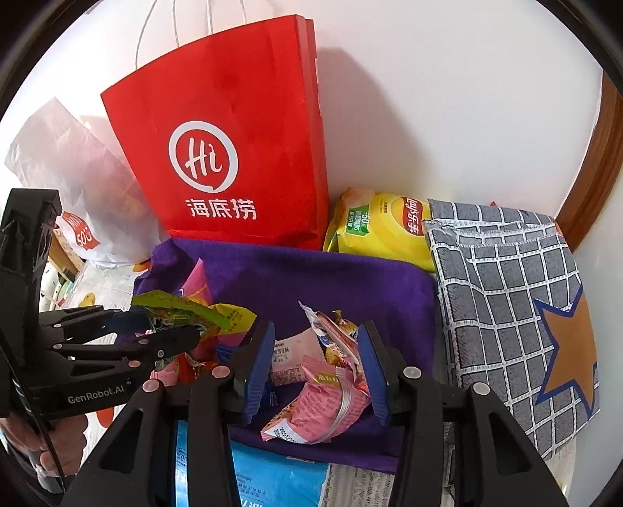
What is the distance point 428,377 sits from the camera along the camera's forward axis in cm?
7.1

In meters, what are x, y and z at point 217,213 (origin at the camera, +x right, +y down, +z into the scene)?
(-0.115, -0.060, 0.257)

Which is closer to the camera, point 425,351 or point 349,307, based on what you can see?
point 425,351

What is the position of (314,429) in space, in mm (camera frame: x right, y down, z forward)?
(-1, 117, 142)

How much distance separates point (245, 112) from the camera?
6.21 inches

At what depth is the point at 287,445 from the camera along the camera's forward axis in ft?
0.486

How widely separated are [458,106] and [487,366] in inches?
11.55

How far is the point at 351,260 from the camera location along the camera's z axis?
10.42 inches

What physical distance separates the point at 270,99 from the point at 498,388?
0.317 m

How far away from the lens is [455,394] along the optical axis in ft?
0.213

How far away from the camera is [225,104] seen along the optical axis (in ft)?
0.498

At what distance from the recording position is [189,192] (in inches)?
9.28

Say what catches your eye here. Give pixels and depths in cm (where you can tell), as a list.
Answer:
- towel (343,281): 26.8 cm
- blue pack (273,480)
- yellow chip bag (382,230): 27.6 cm
- grey checked cloth pouch (514,304): 21.1 cm
- pink packet (315,406): 14.6 cm
- white-blue packet (327,335): 16.1 cm

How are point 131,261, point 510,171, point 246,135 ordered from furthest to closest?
point 131,261, point 510,171, point 246,135

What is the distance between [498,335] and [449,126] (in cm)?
25.6

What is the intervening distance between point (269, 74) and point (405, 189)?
0.254m

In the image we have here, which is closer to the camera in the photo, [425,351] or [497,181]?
[425,351]

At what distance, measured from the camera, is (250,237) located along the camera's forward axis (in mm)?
277
